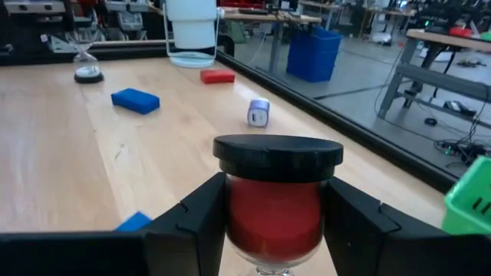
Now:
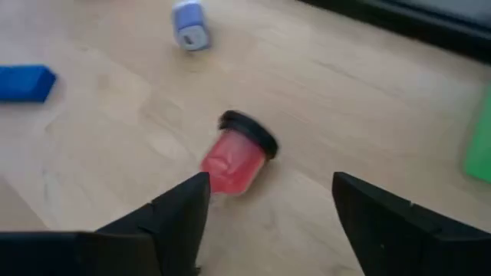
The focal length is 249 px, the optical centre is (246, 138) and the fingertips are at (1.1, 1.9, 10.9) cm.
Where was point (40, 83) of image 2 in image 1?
[150, 104]
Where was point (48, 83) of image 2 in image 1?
[154, 106]
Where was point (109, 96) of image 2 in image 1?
[187, 127]
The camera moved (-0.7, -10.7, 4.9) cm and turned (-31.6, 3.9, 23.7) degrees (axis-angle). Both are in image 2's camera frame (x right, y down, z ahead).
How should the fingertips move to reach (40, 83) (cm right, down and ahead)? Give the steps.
In image 1: (150, 104)
Lens distortion: small
Without the rotation = (150, 104) rotated by (31.6, -3.9, -23.7) degrees = (67, -1)
Shift in y = -1 - 83 = -84 px
Pixels from centre = -1 - 138 = -139 px
Depth = (focal length * move down - pixels from centre * move ahead) / shift = (249 * (-10.7) - (-139) * 4.9) / (-84) = (-2664.3 - (-681.1)) / (-84) = -1983.2 / (-84) = 23.6 cm
Right of the camera: about -19.9 cm
Down from the camera: about -5.3 cm
From the fingertips = (right, down, depth) - fingertips = (-19.9, -5.3, 23.6) - (1.1, 1.9, 10.9) = (-21.0, -7.2, 12.7) cm
Between the fingers? no
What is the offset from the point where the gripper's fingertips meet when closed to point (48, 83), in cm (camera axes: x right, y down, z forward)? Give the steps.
In image 1: (154, 106)
Lens distortion: small
Without the rotation = (154, 106) rotated by (31.6, -3.9, -23.7) degrees = (73, -1)
Shift in y = -1 - 83 = -84 px
Pixels from centre = -1 - 138 = -139 px
Depth = (focal length * move down - pixels from centre * move ahead) / shift = (249 * (-10.7) - (-139) * 4.9) / (-84) = (-2664.3 - (-681.1)) / (-84) = -1983.2 / (-84) = 23.6 cm
Right of the camera: about -19.1 cm
Down from the camera: about -5.3 cm
From the fingertips = (right, down, depth) - fingertips = (-19.1, -5.3, 23.6) - (1.1, 1.9, 10.9) = (-20.2, -7.2, 12.7) cm
Between the fingers? no
